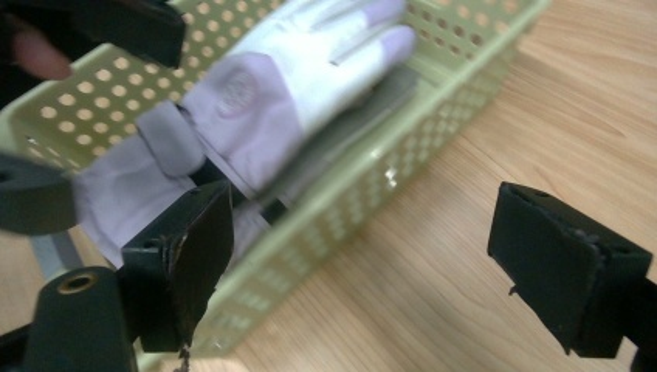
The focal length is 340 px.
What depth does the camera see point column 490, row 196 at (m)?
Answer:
Roughly 0.221m
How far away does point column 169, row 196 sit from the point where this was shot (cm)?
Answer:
Roughly 17.7cm
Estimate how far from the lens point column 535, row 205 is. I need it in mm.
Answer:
Roughly 78mm
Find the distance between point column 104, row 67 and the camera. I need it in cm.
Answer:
Roughly 22.7cm
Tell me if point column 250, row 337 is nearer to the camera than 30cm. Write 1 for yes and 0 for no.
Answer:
1
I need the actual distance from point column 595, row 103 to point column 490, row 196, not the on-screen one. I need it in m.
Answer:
Roughly 0.109m
